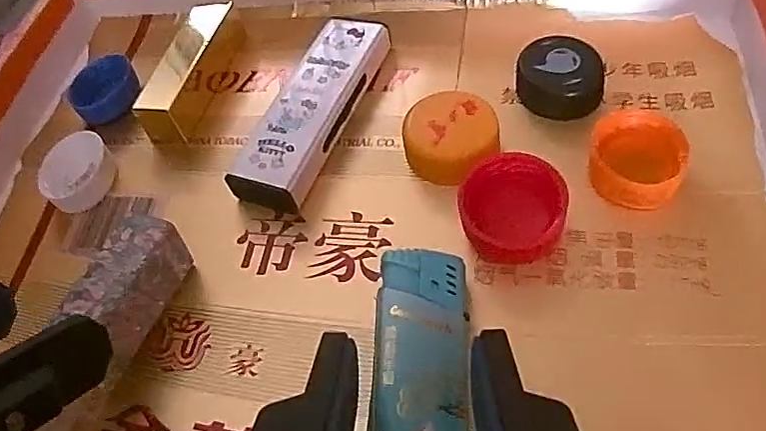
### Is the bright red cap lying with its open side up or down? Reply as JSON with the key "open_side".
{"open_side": "up"}

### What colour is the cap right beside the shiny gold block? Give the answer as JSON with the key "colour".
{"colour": "blue"}

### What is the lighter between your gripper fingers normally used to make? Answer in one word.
Fire

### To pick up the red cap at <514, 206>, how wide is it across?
1.2 inches

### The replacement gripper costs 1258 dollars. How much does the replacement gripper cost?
The replacement gripper costs 1258 dollars.

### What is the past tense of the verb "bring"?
It is "brought".

